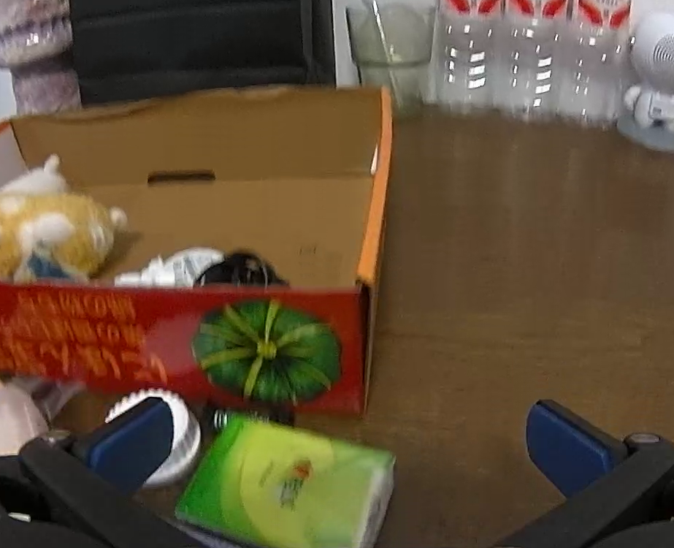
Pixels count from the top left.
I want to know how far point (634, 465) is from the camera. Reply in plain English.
Approximately 3.0 inches.
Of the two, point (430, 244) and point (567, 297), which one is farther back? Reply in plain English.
Point (430, 244) sits farther back.
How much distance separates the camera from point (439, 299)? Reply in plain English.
Its depth is about 11.4 inches.
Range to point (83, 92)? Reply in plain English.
About 20.3 inches from the camera.
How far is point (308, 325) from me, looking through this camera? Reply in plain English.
Maybe 7.7 inches.
